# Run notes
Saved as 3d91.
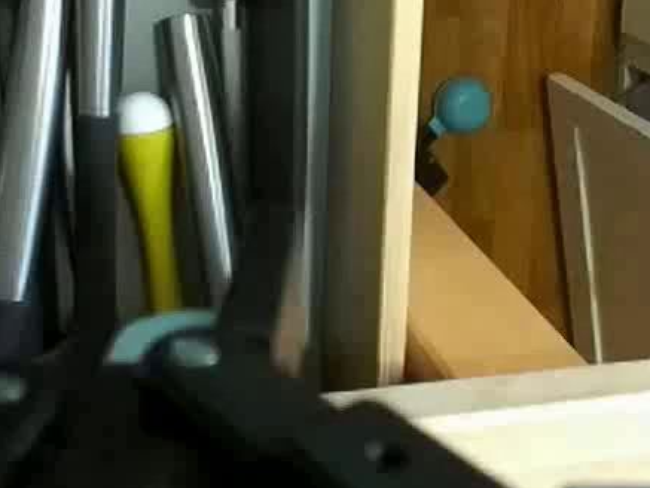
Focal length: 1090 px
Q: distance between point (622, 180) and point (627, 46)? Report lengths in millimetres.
approx. 236 millimeters
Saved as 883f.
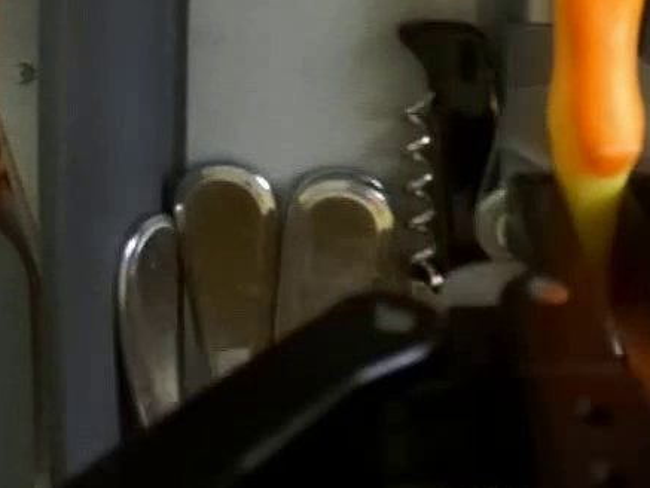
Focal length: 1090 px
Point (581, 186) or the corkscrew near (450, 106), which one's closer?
point (581, 186)
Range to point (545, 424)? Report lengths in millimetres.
approx. 97 millimeters
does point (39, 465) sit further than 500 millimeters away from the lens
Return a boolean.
false
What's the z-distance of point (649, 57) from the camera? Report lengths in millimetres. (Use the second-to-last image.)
approx. 1211 millimeters
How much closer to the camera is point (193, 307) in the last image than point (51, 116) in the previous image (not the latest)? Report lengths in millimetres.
167 millimeters
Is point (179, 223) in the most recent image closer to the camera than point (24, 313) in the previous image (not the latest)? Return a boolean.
true
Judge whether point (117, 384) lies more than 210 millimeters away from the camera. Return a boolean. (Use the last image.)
true
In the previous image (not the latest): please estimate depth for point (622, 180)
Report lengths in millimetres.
approx. 1110 millimeters
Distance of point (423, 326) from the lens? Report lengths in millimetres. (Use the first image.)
approx. 455 millimeters
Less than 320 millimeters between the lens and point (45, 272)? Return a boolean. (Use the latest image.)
true
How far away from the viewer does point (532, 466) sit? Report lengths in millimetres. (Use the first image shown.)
approx. 372 millimeters
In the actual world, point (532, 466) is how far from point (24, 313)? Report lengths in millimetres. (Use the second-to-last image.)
approx. 210 millimeters
